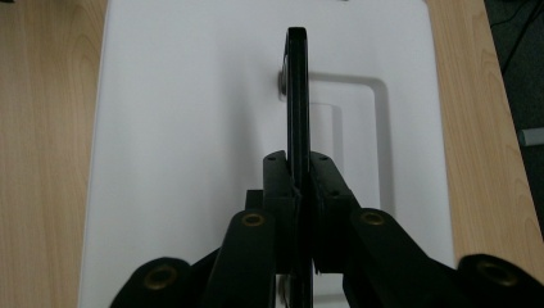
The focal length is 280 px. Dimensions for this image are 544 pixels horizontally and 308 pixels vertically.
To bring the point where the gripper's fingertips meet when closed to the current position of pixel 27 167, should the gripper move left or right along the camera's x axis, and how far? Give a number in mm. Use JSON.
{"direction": "left", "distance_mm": 222}

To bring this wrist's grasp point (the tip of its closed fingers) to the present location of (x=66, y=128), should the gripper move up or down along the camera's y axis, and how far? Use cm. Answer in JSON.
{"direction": "up", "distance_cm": 2.9}

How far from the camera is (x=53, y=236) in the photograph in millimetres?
240

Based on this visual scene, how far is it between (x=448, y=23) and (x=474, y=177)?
0.19m

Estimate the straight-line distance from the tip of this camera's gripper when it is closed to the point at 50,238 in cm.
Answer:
24.7

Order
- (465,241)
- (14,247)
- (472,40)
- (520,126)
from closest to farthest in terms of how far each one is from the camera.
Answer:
(14,247) → (465,241) → (472,40) → (520,126)

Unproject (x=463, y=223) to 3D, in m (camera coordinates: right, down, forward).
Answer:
(0.215, 0.078, 0.309)

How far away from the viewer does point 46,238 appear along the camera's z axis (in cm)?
23.9

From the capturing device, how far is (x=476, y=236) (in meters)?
0.31

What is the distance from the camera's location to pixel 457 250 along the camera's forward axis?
30.4 centimetres

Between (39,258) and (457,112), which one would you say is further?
(457,112)

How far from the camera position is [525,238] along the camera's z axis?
32.1 cm

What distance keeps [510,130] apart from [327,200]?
0.38 metres

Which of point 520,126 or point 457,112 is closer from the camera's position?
point 457,112

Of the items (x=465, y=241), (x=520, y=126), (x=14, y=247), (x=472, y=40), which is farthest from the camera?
(x=520, y=126)

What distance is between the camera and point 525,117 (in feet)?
3.76

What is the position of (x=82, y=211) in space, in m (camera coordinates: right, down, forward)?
(-0.168, 0.051, 0.246)

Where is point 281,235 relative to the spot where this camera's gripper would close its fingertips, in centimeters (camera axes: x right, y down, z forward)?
(-0.6, 1.5, -3.8)

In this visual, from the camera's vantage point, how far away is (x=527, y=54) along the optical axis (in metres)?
1.19

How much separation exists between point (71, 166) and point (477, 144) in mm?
428

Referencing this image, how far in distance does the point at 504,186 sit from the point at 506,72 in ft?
3.79

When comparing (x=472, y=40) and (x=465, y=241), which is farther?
(x=472, y=40)

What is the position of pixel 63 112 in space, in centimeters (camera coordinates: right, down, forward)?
(-18.9, -3.8, 25.1)

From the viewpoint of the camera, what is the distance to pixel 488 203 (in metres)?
0.32

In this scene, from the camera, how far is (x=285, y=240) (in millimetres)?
74

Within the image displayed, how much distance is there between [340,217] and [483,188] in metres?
0.33

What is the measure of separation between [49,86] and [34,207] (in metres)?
0.11
